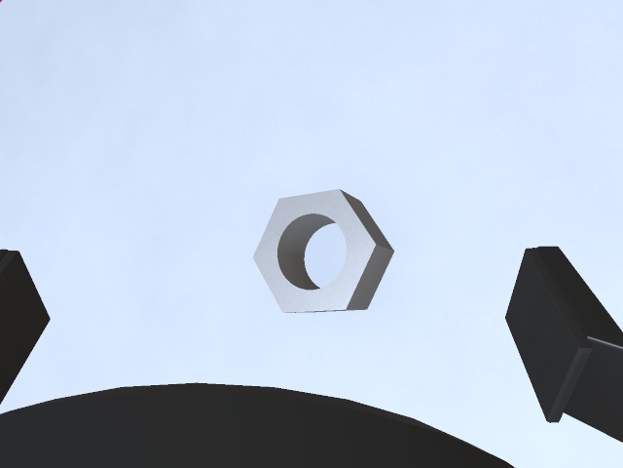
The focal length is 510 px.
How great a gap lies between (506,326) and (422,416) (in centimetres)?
3.3

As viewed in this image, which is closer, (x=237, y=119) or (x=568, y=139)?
(x=568, y=139)

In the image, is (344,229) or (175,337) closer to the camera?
(344,229)

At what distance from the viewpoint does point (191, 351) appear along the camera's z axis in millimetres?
170

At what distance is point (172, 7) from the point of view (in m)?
0.196

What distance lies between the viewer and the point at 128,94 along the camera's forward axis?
200mm

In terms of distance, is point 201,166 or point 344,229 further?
point 201,166

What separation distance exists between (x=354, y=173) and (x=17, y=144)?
0.164 meters

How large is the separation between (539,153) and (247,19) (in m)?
0.109

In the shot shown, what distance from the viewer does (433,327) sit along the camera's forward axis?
0.137 meters

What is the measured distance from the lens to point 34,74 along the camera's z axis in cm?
22.8

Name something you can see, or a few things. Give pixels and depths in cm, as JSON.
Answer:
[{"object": "nut", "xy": [292, 244], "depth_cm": 14.9}]

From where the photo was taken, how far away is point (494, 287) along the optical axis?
13.1 cm

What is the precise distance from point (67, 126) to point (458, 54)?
160mm

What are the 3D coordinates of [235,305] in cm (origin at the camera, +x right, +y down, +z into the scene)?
(-2.5, 2.3, 16.5)

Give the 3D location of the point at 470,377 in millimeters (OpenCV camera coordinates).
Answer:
(41, 37, 131)

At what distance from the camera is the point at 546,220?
12.8 centimetres

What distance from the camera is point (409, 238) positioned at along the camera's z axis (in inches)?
5.63
